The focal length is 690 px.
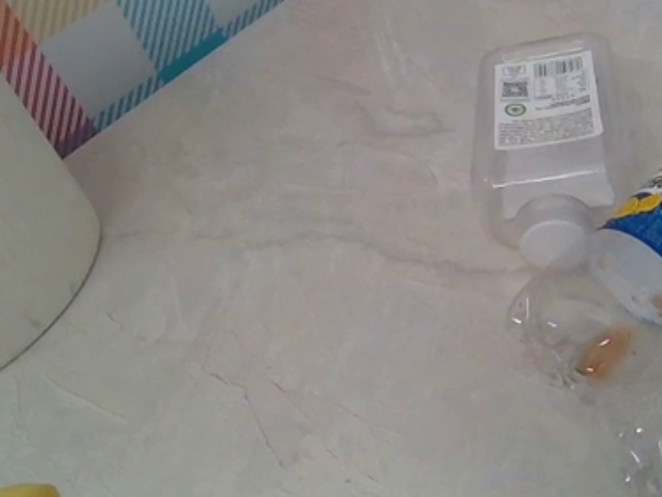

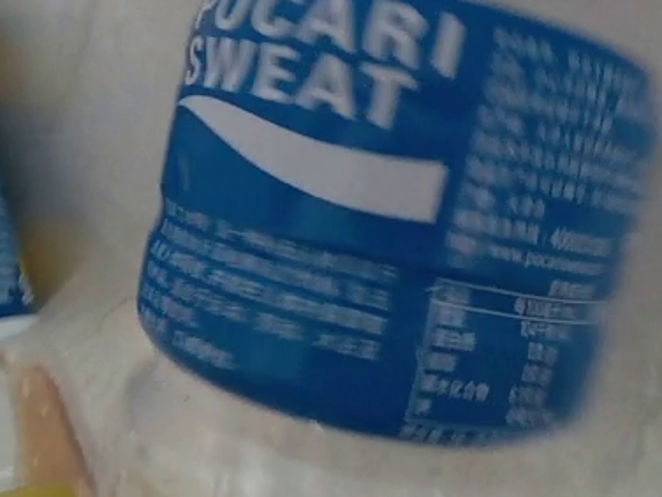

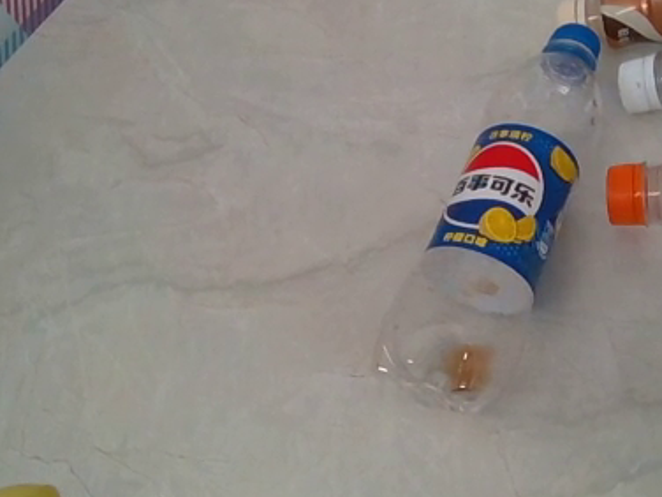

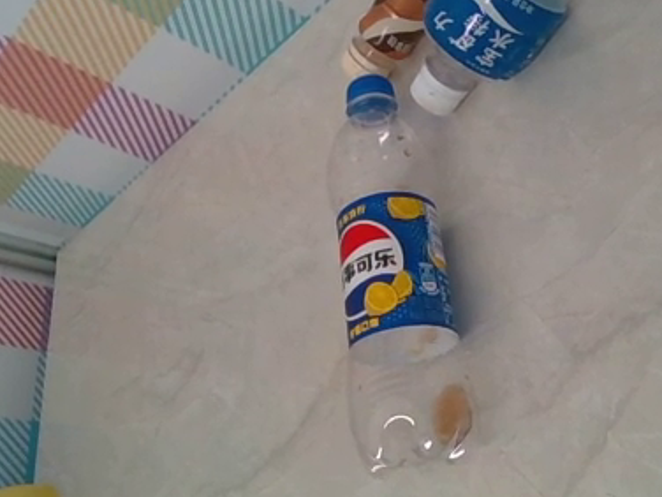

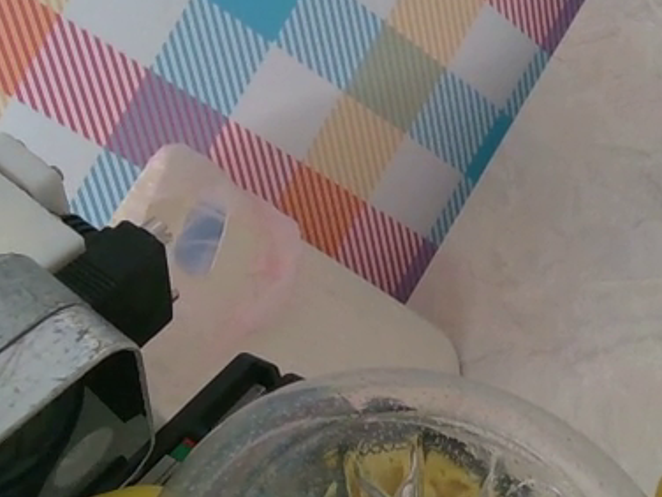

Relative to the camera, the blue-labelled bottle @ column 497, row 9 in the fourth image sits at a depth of 342 millimetres.
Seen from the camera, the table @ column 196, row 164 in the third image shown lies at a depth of 510 millimetres.
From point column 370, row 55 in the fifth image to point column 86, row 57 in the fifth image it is 280 millimetres.
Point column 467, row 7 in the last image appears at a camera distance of 759 millimetres.
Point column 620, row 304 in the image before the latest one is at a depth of 302 millimetres.
